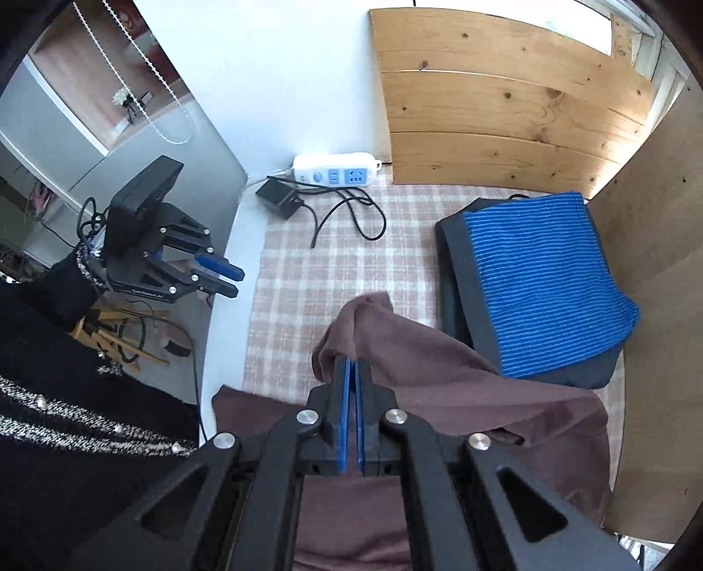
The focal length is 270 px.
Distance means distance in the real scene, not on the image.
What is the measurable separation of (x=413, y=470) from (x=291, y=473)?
2.9cm

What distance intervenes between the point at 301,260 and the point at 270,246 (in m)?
0.06

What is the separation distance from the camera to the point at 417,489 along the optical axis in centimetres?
4.8

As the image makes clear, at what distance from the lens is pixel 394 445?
0.225 feet

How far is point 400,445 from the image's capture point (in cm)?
6.7

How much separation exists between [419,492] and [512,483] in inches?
1.17

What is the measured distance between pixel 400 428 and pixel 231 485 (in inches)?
1.97

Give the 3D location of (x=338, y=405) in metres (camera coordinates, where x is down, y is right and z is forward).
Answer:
(0.037, -0.004, 0.083)

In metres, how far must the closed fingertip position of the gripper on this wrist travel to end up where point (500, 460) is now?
0.09

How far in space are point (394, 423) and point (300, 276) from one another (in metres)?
0.34

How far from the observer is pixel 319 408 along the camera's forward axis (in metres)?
0.08

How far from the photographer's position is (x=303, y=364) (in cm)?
34.2

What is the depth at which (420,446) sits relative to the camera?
0.202 feet

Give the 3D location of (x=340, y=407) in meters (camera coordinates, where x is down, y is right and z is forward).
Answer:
(0.038, -0.004, 0.081)

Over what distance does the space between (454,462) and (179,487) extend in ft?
0.24

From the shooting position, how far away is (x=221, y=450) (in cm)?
5.8

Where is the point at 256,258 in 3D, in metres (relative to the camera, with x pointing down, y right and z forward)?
(-0.053, -0.154, 0.416)

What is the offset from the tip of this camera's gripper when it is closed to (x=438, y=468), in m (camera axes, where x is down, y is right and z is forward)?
(0.007, 0.020, -0.076)

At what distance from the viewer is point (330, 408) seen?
0.08 meters

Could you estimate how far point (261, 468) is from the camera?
5.2 centimetres
